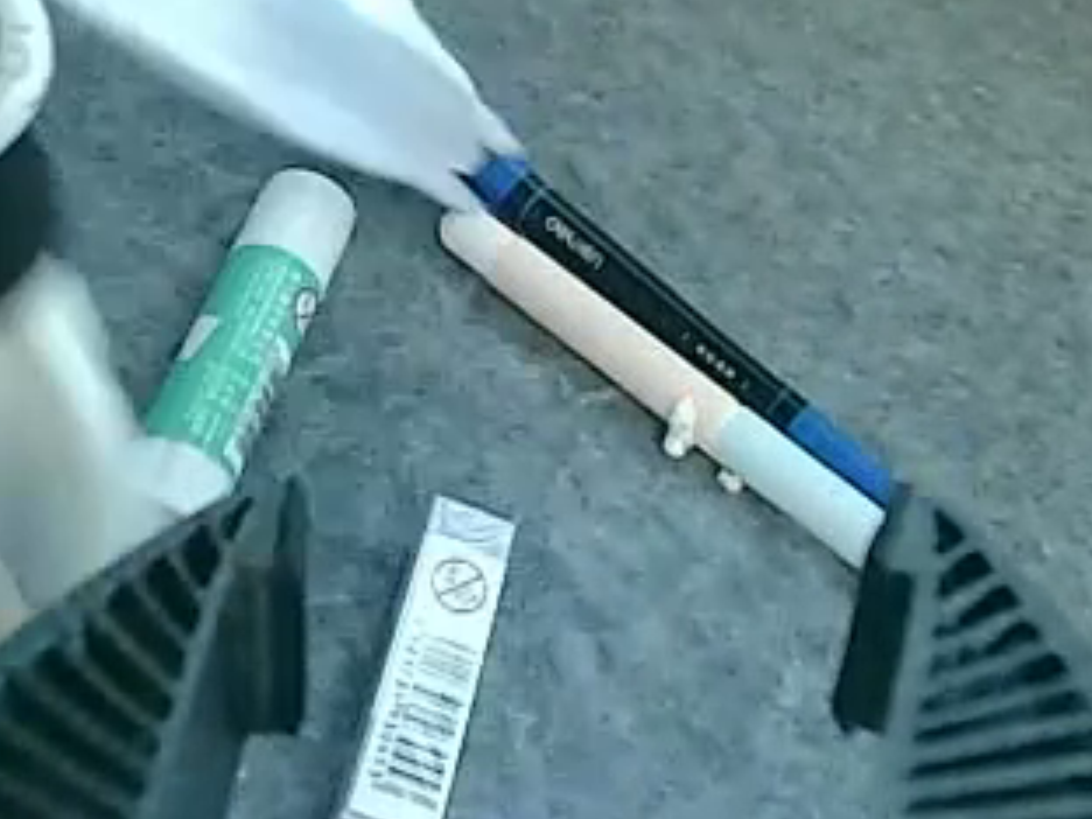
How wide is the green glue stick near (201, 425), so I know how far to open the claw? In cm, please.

About 1.9 centimeters, judging by the image.

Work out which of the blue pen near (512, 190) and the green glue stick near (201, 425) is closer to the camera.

The green glue stick is closer.

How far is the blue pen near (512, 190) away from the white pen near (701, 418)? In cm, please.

I'd say 6.1 centimeters.

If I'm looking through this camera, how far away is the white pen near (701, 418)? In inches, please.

Maybe 12.1 inches.

